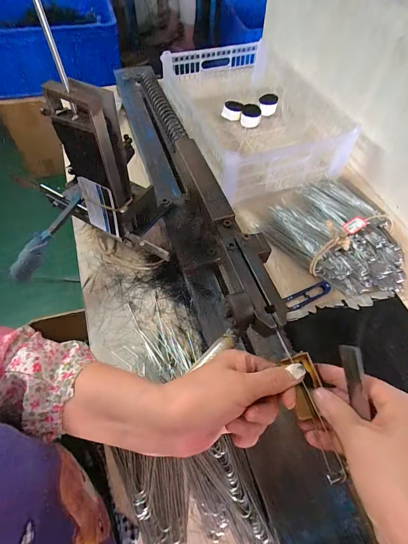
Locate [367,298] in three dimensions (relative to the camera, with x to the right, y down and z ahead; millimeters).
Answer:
(258, 42, 469)

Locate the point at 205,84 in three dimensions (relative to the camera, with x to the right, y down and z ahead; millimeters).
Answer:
(3, -456, 719)

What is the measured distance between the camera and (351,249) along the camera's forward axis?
19.05 inches

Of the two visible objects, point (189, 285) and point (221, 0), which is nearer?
point (189, 285)

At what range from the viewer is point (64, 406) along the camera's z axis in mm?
246

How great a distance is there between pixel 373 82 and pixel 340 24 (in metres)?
0.124

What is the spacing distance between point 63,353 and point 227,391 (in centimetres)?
15.3

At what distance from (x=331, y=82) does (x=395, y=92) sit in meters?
0.140

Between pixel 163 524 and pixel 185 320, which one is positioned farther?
pixel 185 320

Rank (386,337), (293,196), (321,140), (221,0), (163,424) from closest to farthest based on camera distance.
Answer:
(163,424), (386,337), (321,140), (293,196), (221,0)

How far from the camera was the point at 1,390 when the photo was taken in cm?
24.2

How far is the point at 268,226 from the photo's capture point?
21.22 inches

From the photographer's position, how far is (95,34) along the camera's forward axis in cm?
130.4

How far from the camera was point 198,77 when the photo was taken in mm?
703

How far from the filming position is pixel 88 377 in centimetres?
25.5

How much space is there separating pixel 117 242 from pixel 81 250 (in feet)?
0.224

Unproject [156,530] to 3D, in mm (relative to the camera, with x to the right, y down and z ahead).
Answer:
(-51, 274, 314)

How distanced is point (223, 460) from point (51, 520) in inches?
7.53

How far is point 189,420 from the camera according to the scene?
228 millimetres

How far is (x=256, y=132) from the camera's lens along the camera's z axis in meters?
0.688

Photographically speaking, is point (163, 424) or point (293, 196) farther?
point (293, 196)

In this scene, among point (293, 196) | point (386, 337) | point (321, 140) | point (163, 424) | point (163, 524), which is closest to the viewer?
point (163, 424)

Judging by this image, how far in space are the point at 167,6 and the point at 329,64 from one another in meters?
1.464
